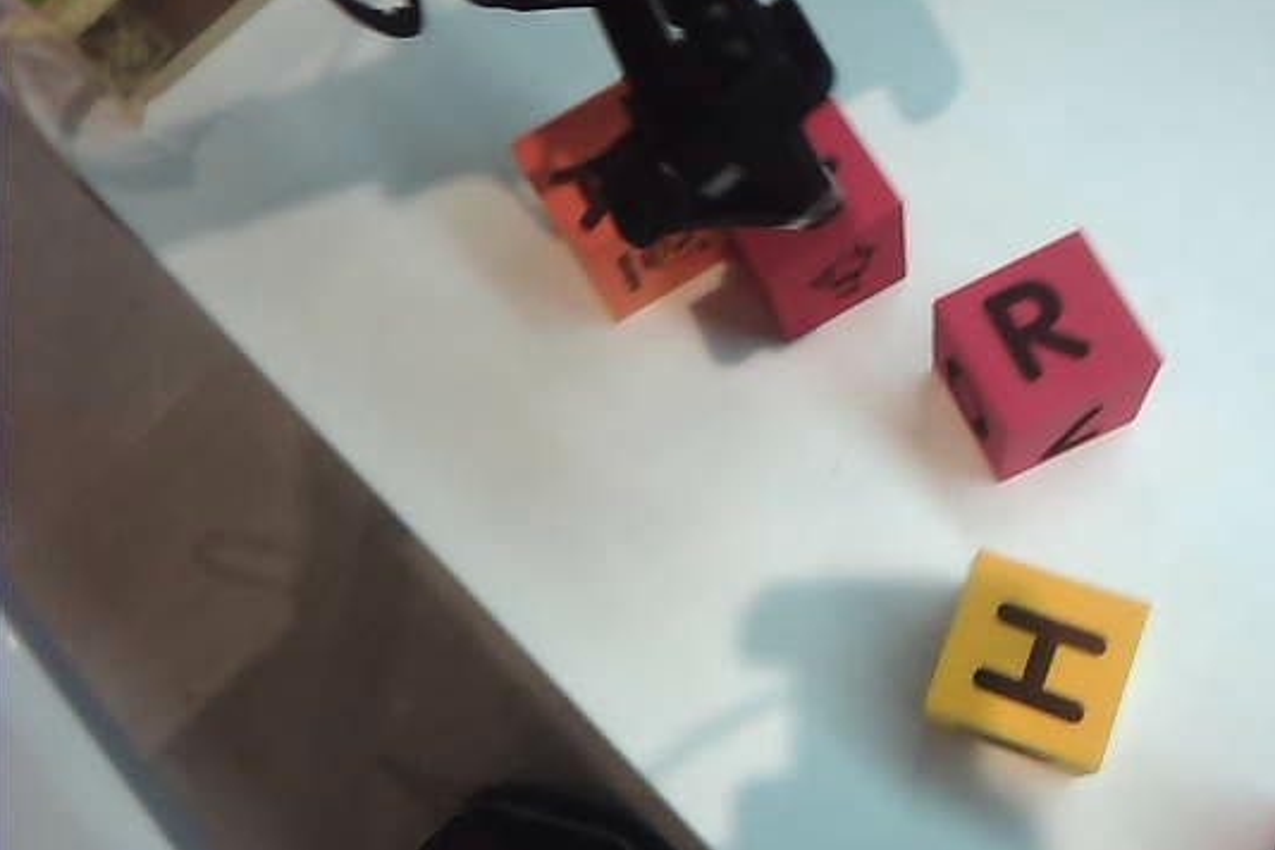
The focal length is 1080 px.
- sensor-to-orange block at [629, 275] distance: 0.387 metres
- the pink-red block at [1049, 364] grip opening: 0.061 metres
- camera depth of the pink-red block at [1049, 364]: 0.326 metres
